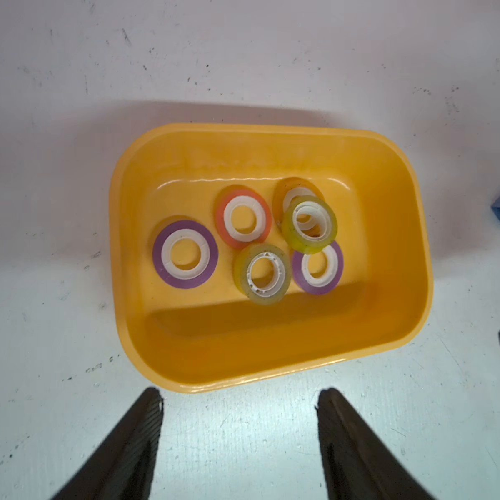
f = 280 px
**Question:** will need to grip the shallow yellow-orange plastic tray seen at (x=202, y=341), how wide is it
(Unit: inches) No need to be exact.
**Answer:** 6

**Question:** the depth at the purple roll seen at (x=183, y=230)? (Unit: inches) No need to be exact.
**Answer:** 10

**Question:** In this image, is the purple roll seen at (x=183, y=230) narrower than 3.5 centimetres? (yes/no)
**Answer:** no

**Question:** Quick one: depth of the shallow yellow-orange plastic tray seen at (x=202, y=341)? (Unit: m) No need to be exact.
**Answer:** 0.24

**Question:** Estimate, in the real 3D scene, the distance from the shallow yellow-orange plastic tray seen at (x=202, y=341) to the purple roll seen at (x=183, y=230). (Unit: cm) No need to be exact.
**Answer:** 9

